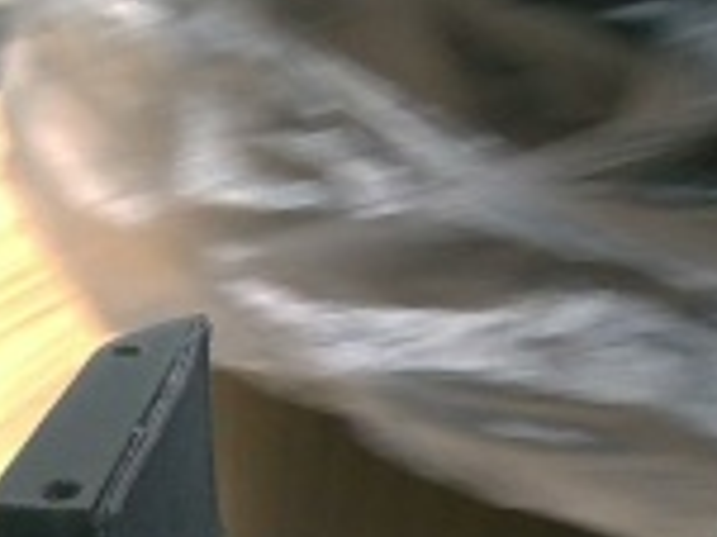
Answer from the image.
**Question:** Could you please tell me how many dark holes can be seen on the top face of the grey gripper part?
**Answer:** Two holes

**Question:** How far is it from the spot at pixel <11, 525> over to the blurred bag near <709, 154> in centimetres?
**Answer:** approximately 10.8 cm

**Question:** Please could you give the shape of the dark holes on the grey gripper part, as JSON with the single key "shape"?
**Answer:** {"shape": "round"}

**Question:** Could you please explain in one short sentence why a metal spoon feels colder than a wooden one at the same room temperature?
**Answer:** Metal conducts heat away from your hand faster than wood does.

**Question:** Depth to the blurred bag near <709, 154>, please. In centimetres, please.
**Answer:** approximately 14.3 cm

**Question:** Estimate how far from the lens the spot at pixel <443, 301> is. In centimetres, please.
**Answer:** approximately 16.8 cm

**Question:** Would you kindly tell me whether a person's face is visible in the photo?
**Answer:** No

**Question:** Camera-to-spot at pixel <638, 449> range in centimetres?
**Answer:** approximately 17.0 cm

